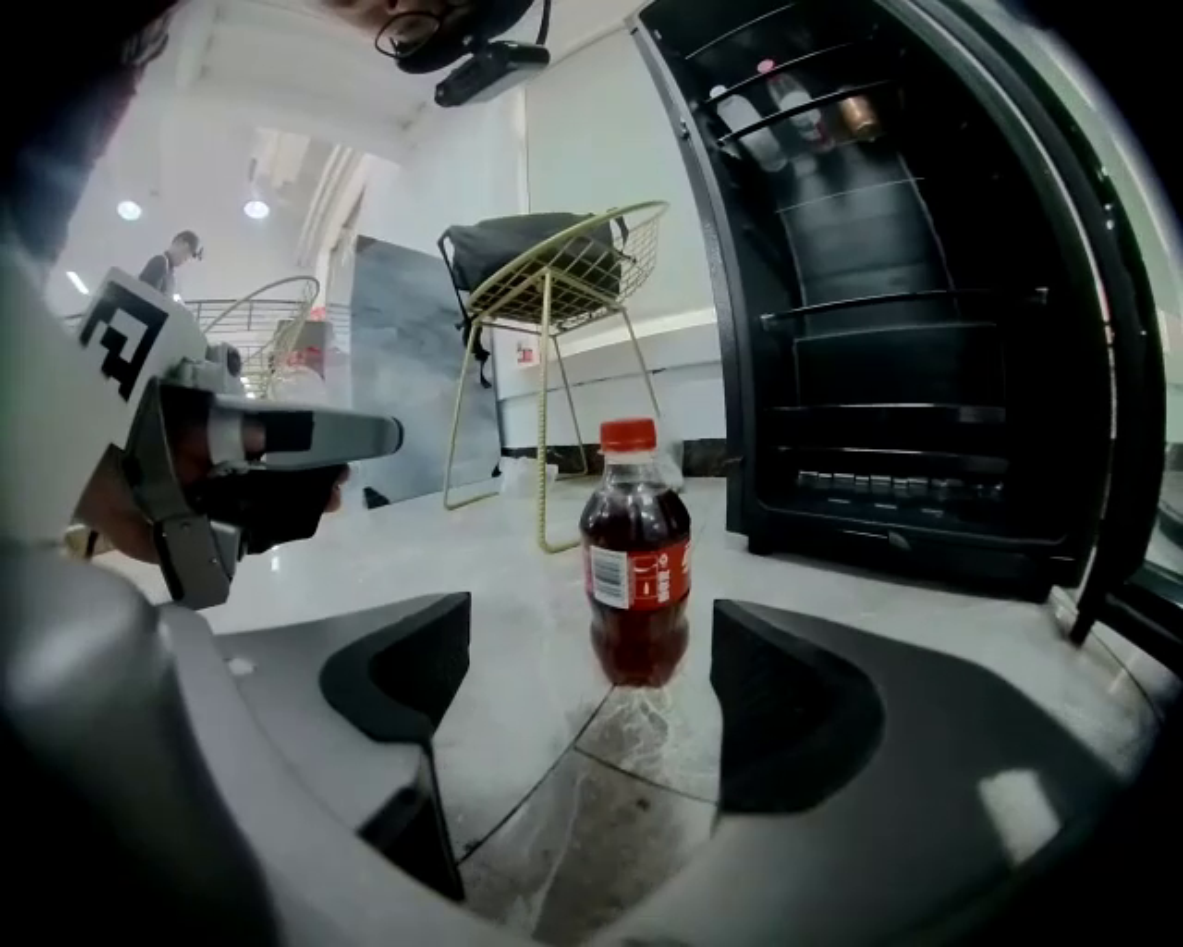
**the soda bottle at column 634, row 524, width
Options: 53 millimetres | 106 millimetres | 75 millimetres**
53 millimetres

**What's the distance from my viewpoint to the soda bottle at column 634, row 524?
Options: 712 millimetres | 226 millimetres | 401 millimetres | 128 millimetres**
128 millimetres

